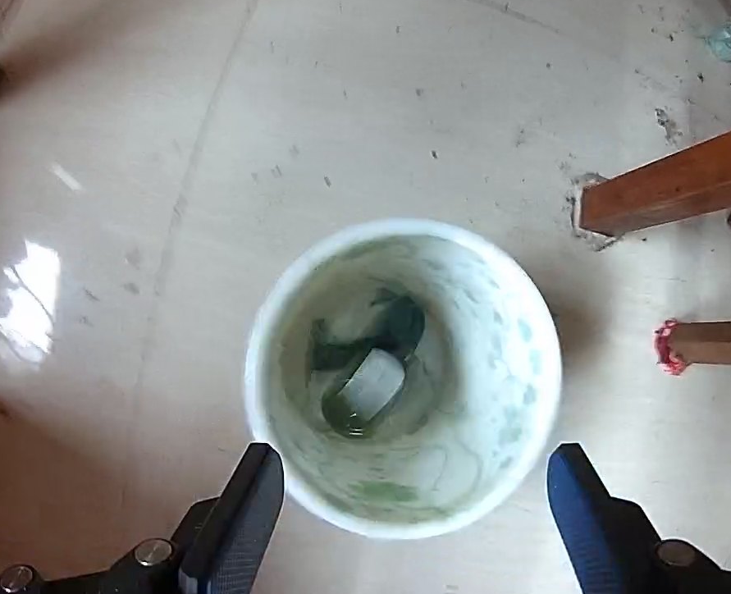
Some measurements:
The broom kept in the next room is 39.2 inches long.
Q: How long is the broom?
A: 39.2 inches
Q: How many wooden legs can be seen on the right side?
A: Two
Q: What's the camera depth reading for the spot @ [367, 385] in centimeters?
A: The camera is 40.2 centimetres from the spot @ [367, 385].
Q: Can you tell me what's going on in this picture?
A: A gripper's two dark jaws are over a round white container with a dark green item and a whitish block-like piece inside, standing on a pale, smudged floor near wooden legs.
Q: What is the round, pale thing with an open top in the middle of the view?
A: A white bin or bucket
